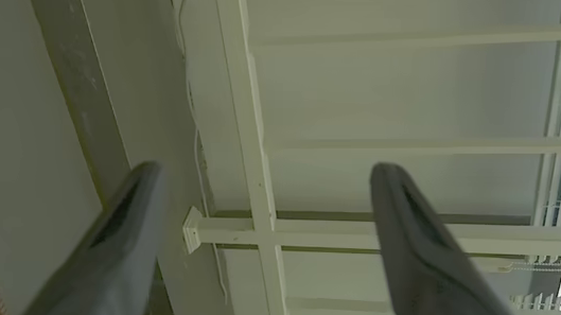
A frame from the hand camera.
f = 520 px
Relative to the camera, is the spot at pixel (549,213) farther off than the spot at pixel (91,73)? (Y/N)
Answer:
Y.
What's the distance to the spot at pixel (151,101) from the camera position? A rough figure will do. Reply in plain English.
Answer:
Estimated at 0.89 m.
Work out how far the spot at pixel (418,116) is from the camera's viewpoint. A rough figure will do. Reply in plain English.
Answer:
I'd say 1.10 m.
